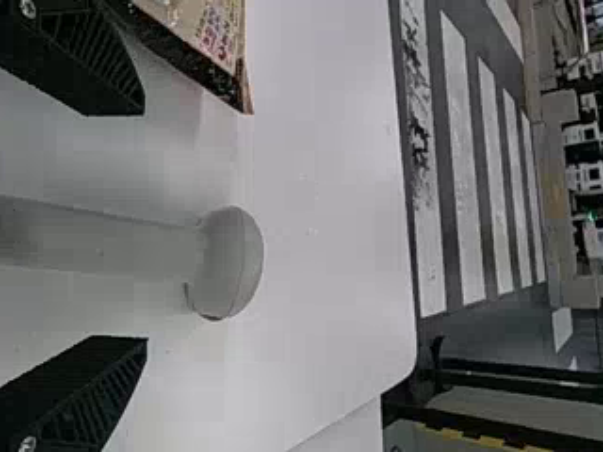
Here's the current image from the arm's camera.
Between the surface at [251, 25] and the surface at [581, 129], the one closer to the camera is the surface at [251, 25].
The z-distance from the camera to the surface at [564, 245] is 626.7 centimetres.
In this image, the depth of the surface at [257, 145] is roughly 34.7 centimetres.
